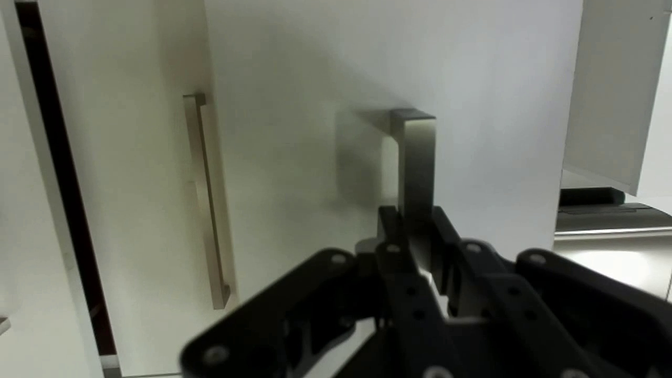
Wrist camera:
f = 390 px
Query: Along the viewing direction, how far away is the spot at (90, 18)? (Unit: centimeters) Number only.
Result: 39.0
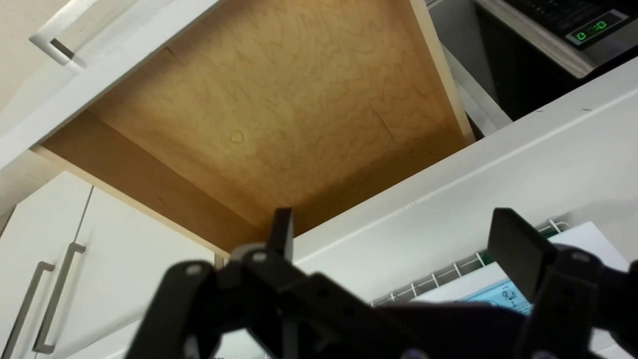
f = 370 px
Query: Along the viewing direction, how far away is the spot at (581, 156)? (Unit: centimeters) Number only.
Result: 42.5
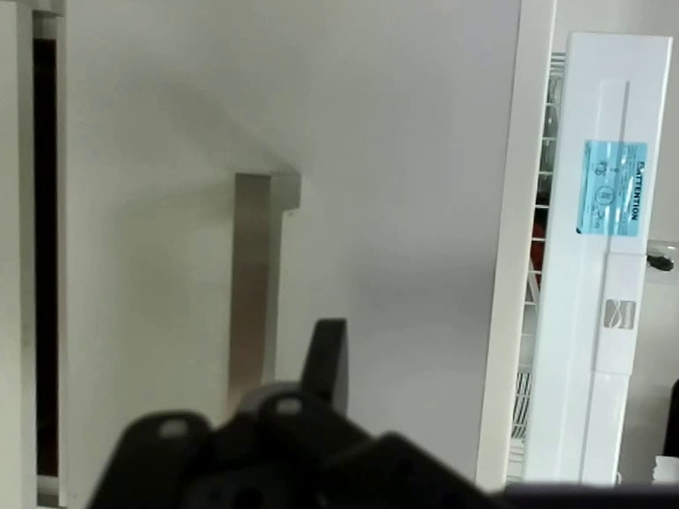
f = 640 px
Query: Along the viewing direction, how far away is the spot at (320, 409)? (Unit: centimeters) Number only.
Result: 11.5
